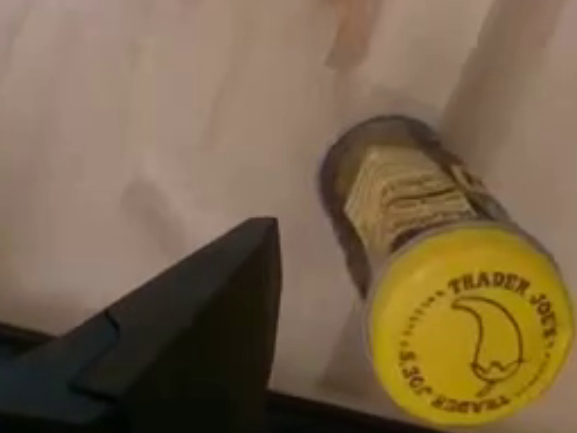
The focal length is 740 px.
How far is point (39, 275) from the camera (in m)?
0.249
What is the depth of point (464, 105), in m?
0.266
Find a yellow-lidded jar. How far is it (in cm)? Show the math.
Location: (455, 275)
Edges: (363, 293), (531, 237)
Span in pixels = sqrt((531 - 363)^2 + (293 - 237)^2) = 177 px
Physical span: about 4.2 cm
Distance = focal length * physical span / span in pixels = 740 * 4.2 / 177 = 17.6 cm
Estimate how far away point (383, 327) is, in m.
0.165
